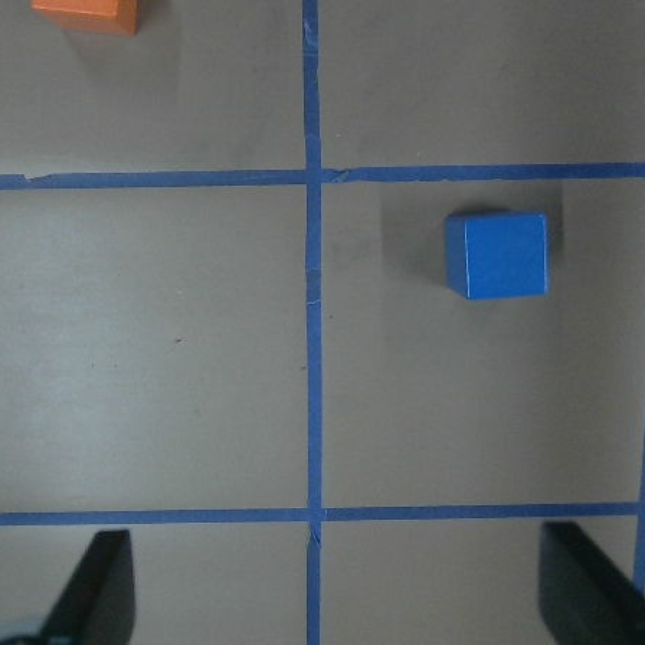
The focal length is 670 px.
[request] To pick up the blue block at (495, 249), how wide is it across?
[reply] 6.1 centimetres.
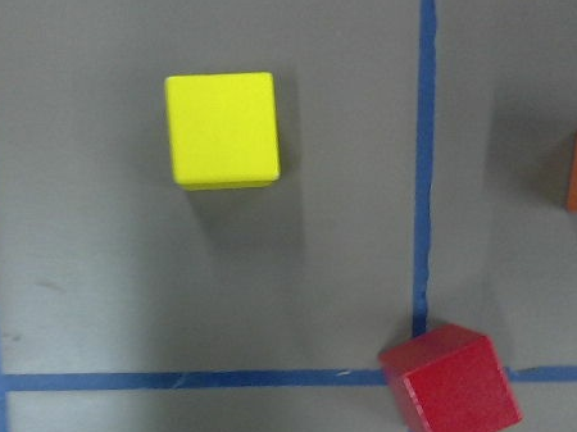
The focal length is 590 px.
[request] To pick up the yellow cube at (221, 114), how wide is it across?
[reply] 5.7 centimetres.
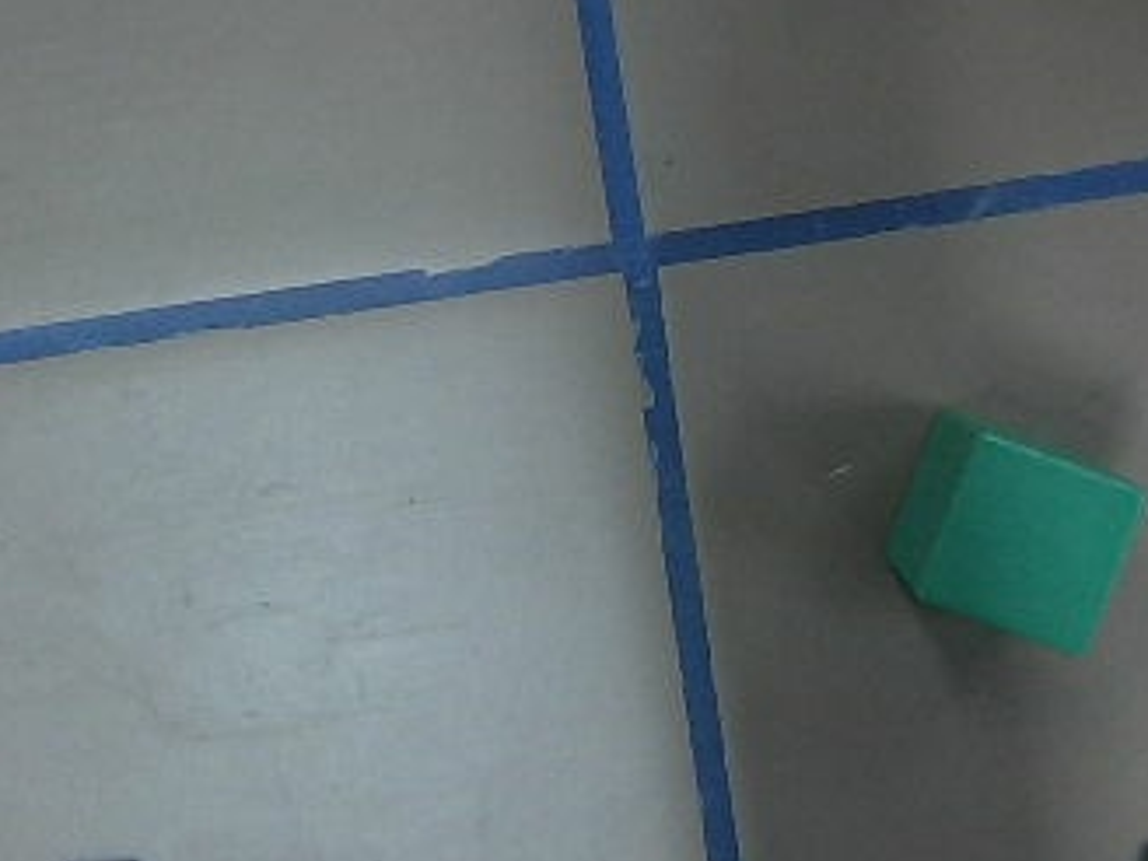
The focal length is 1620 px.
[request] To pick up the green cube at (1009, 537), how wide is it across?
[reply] 6.3 centimetres.
